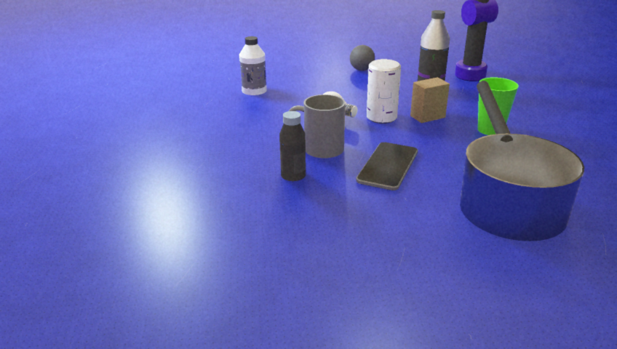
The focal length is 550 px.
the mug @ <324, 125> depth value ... 39.7 inches
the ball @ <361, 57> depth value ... 55.5 inches
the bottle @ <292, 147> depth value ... 36.9 inches
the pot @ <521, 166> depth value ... 36.7 inches
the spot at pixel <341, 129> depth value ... 40.6 inches
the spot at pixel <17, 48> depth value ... 65.3 inches
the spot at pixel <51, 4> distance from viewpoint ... 84.1 inches
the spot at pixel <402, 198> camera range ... 36.2 inches
